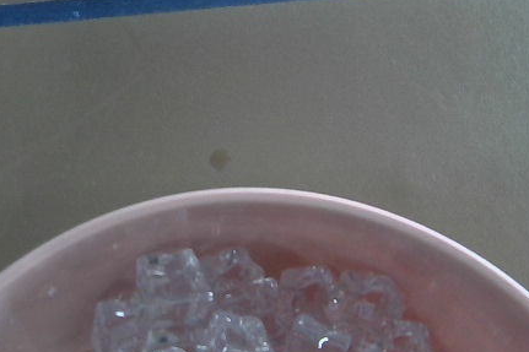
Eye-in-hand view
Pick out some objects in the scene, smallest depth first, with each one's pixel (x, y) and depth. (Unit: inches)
clear plastic ice cube: [378, 290]; 7.5 in
clear plastic ice cube: [173, 287]; 7.5 in
clear plastic ice cube: [236, 265]; 7.6 in
clear plastic ice cube: [258, 297]; 7.7 in
clear plastic ice cube: [312, 291]; 7.7 in

